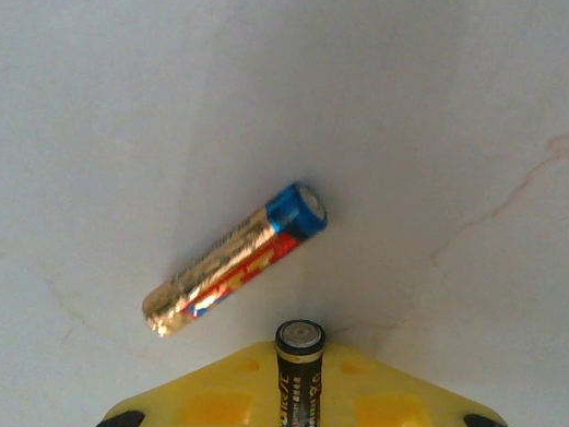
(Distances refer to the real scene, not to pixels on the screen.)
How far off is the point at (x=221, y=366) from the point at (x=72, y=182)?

Measured point to point, the point at (x=72, y=182) and the point at (x=221, y=366) are 1.9 in apart.

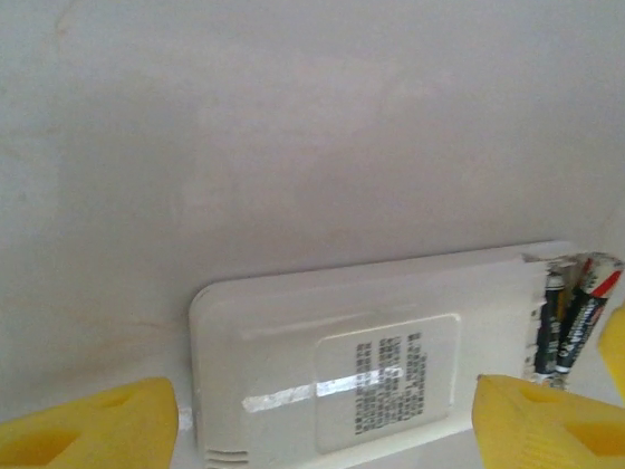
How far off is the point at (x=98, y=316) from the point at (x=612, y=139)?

Measured point to point, the point at (x=612, y=139) and the point at (x=98, y=316) are 6.6 in apart.

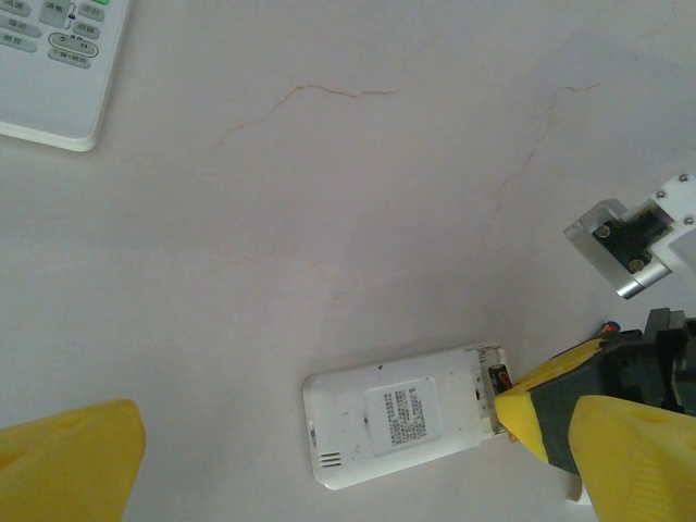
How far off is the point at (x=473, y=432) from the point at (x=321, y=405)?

Measured point to point, the point at (x=321, y=405) and the point at (x=473, y=432) are 3.6 in apart.

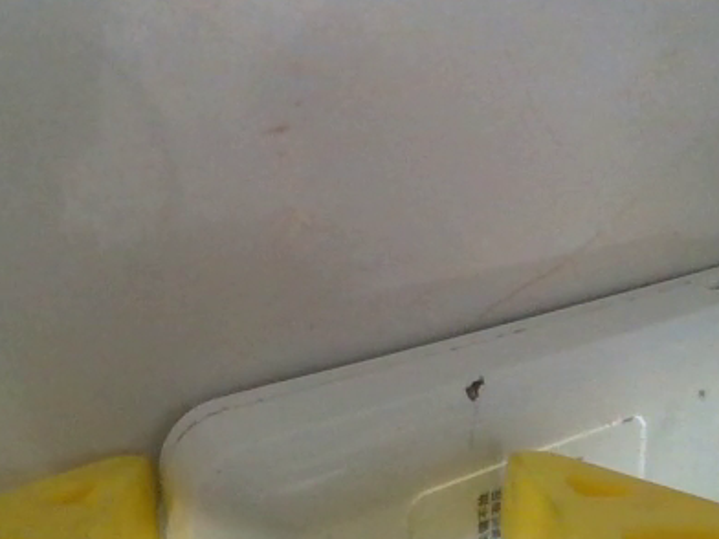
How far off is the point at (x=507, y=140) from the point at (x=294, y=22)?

Measured point to point, the point at (x=294, y=22) and the point at (x=507, y=140) are 1.5 in apart.

